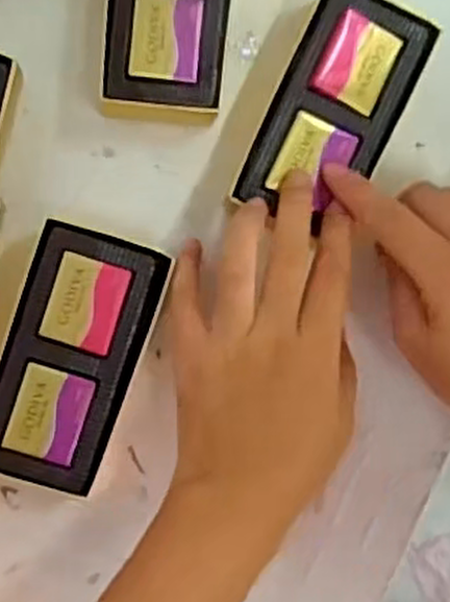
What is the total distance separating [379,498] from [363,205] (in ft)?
0.48

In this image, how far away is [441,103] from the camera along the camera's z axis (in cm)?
41.9

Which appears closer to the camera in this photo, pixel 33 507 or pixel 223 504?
pixel 223 504

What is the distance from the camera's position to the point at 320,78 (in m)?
0.38

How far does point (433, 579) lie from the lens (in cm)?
116.5

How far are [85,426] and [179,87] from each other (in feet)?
0.52

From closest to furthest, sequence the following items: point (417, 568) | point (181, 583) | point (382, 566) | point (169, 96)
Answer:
point (181, 583) < point (169, 96) < point (382, 566) < point (417, 568)

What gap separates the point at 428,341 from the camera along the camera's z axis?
35.5 cm

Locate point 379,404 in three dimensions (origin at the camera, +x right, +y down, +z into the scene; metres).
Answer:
(0.075, 0.050, 0.412)

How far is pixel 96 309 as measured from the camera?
362 mm

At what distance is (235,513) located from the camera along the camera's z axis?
1.080ft

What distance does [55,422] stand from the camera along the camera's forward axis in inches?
14.15

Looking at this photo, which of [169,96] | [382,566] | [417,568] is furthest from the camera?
[417,568]

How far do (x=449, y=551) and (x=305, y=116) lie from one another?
3.061 ft

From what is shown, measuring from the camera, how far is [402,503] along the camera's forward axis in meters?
0.41

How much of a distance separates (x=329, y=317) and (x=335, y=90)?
0.346ft

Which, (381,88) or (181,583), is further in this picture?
(381,88)

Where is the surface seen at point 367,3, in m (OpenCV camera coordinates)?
(0.064, -0.135, 0.380)

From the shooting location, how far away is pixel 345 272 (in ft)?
1.17

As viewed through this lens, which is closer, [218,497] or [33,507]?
[218,497]

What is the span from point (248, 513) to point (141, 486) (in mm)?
76

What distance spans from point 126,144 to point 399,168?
5.29 inches

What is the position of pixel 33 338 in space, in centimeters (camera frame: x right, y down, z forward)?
(-8.4, 1.6, 35.9)
